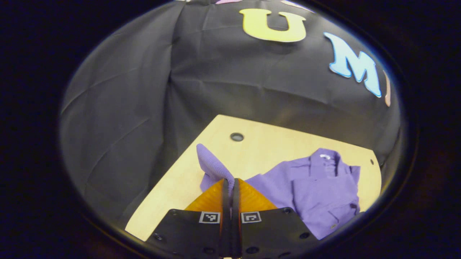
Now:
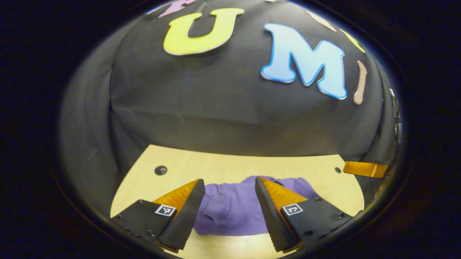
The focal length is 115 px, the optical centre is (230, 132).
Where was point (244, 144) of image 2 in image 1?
[310, 122]
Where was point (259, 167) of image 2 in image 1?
[321, 144]
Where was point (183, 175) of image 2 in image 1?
[262, 142]
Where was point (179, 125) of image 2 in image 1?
[258, 97]
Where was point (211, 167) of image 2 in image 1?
[286, 139]
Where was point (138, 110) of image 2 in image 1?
[211, 80]
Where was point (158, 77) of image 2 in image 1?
[241, 52]
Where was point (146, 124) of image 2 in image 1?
[217, 94]
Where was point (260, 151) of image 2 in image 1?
[321, 131]
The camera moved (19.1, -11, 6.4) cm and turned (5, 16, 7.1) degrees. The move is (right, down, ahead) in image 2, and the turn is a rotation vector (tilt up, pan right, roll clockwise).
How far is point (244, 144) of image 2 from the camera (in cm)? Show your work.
Match in image 1: (310, 122)
Lens distortion: too large to triangulate
Depth ≈ 51.5 cm
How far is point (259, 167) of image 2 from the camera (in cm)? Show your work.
Match in image 1: (321, 144)
Lens distortion: too large to triangulate
Depth ≈ 46.7 cm
